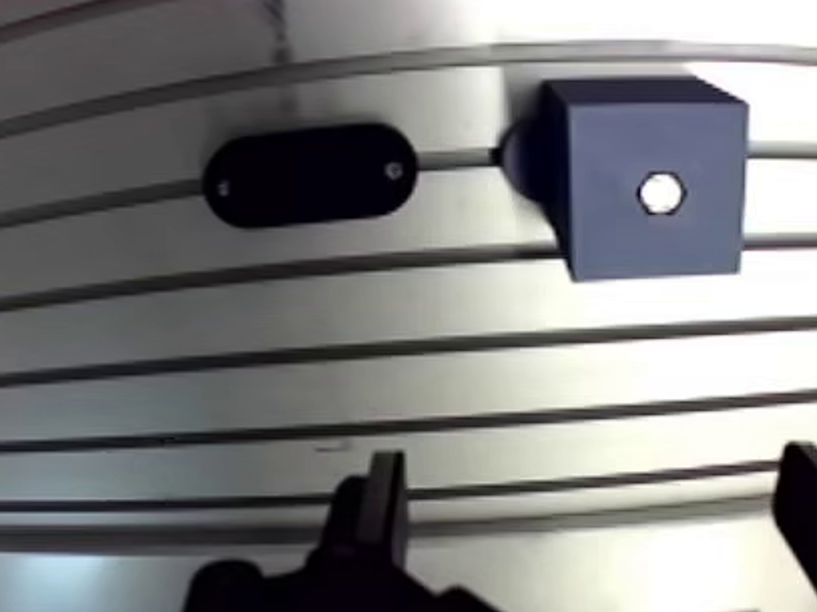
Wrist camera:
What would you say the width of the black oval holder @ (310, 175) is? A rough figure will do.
~5 centimetres

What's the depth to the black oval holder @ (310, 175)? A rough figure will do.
~35 centimetres

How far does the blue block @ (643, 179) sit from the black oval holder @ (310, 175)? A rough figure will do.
~15 centimetres

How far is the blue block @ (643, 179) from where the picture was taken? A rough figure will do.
~29 centimetres

